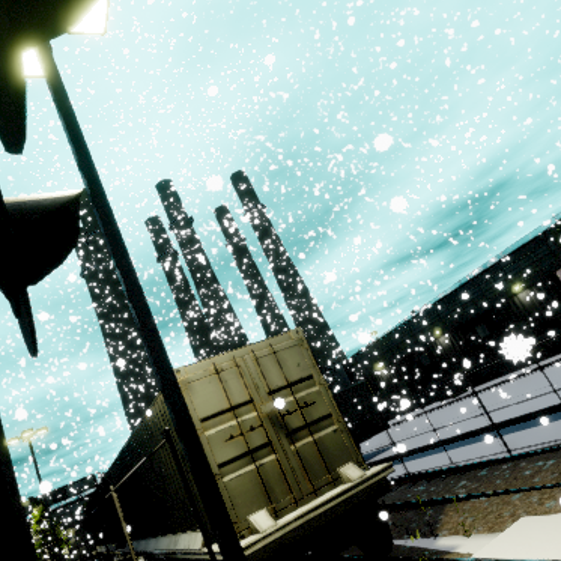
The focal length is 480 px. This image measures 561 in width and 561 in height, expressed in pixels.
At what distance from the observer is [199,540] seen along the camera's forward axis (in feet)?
25.8

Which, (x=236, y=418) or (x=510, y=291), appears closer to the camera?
(x=236, y=418)

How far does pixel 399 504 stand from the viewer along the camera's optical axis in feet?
35.8

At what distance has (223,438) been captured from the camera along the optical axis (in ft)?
24.0

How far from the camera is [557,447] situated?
9856 millimetres

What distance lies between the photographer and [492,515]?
800cm

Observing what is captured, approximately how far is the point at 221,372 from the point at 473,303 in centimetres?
3708

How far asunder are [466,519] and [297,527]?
11.5 ft

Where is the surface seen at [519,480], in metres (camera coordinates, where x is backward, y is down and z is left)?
(-9.10, 3.72, -4.40)

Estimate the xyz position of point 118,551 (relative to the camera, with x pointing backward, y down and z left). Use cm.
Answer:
(-1740, 1007, 608)

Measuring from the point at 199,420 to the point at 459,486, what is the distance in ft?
22.1

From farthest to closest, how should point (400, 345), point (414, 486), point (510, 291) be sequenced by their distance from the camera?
point (400, 345) → point (510, 291) → point (414, 486)

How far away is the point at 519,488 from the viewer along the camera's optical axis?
27.4 feet

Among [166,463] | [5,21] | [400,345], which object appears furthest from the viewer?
[400,345]

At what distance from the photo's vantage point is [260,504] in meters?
7.07

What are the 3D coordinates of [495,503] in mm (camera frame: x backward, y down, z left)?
(-8343, 3806, -3638)

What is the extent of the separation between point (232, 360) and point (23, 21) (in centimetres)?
712

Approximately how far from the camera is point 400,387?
164 feet

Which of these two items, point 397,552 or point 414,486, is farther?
point 414,486

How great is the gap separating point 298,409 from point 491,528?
11.3ft

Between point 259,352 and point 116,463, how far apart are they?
8.93 m

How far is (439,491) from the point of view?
1124 cm

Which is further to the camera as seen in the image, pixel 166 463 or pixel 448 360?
pixel 448 360
